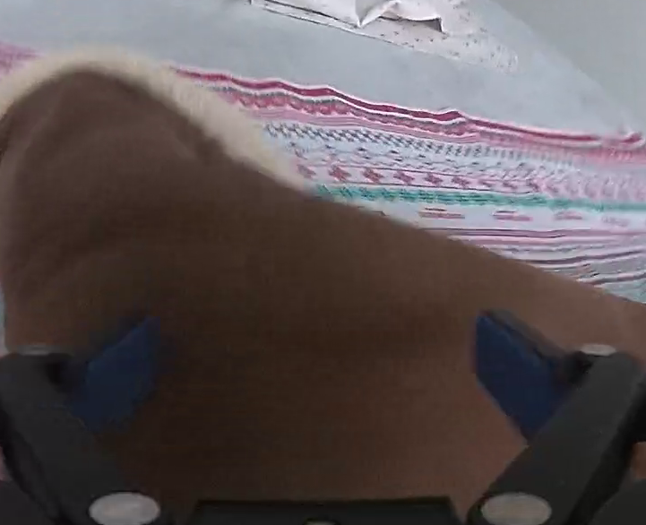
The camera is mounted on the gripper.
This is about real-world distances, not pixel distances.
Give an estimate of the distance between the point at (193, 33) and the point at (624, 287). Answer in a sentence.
distance from the point at (193, 33) to the point at (624, 287) is roughly 45.2 cm
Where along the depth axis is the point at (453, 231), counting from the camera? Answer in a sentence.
Along the camera's viewing axis, the point at (453, 231) is 48.2 cm out.
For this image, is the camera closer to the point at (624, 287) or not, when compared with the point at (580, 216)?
yes
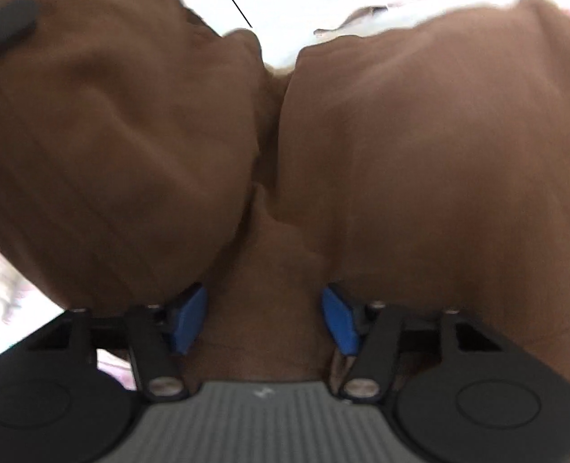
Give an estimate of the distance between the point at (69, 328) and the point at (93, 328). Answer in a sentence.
distance from the point at (69, 328) to the point at (93, 328) is roughly 0.7 cm
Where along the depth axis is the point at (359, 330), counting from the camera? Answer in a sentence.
Along the camera's viewing axis, the point at (359, 330) is 9.0 cm out.
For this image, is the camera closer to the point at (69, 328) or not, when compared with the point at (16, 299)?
yes
